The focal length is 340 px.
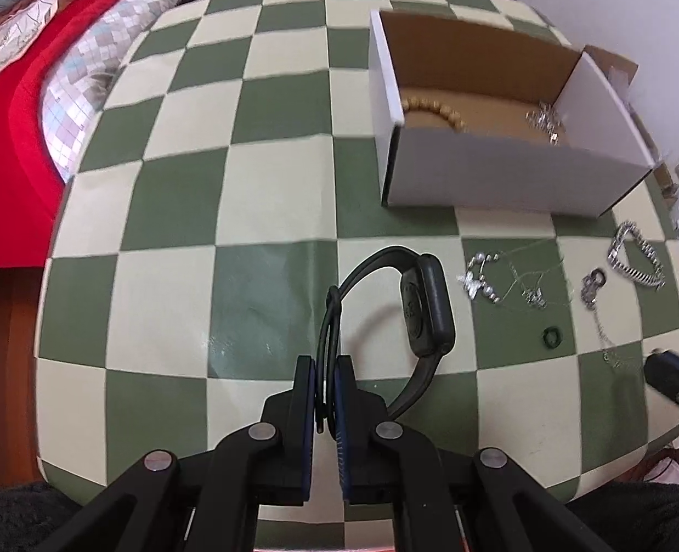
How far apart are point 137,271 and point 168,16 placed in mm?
378

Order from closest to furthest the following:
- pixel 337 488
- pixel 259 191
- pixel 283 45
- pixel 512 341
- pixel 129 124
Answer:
1. pixel 337 488
2. pixel 512 341
3. pixel 259 191
4. pixel 129 124
5. pixel 283 45

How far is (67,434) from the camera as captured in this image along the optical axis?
155 millimetres

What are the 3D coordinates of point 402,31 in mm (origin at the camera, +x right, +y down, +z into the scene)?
(48, -176, 193)

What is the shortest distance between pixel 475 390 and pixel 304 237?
133 mm

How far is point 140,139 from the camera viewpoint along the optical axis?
22.9 centimetres

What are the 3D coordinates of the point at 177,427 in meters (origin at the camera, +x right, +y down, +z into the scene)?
(-0.092, 0.087, 0.162)

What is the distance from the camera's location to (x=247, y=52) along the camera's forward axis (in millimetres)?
261

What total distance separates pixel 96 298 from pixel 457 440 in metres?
0.243

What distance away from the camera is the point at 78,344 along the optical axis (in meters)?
0.176

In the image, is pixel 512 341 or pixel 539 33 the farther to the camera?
pixel 539 33

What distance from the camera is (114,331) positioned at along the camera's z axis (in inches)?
7.07

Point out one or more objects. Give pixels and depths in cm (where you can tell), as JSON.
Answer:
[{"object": "wooden bead bracelet", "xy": [431, 107]}, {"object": "white cardboard box", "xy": [510, 174], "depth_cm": 16.9}, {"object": "black smartwatch", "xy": [422, 308], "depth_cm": 12.1}, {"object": "checkered table", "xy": [187, 211], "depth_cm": 20.5}]

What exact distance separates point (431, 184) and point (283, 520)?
206 mm

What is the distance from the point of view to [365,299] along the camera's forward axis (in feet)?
0.611

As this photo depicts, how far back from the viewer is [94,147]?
23.0 centimetres

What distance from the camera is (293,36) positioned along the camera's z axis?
0.267 m

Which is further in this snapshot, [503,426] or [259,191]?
[259,191]
